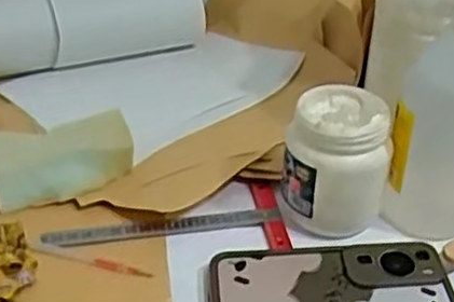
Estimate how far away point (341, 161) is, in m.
0.520
